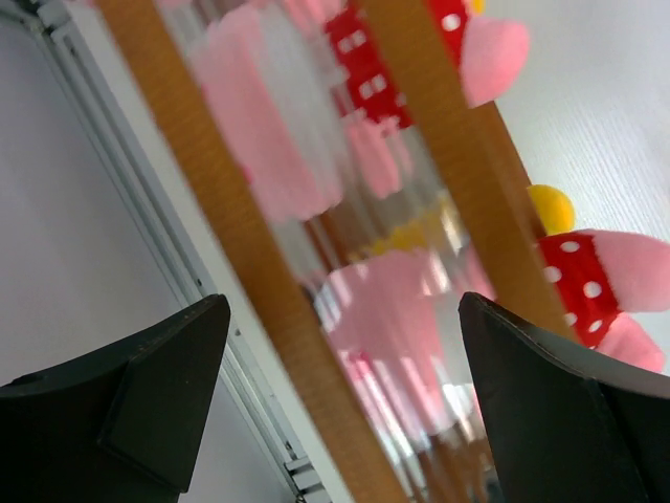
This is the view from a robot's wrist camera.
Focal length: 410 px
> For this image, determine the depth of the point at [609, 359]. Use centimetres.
8.6 cm
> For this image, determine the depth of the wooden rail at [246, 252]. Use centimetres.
15.5 cm
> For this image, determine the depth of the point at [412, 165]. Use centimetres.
14.6 cm
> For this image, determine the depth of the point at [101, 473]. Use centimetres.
7.4 cm
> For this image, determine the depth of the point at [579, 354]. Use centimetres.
8.7 cm
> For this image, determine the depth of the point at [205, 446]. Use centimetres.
46.4 cm
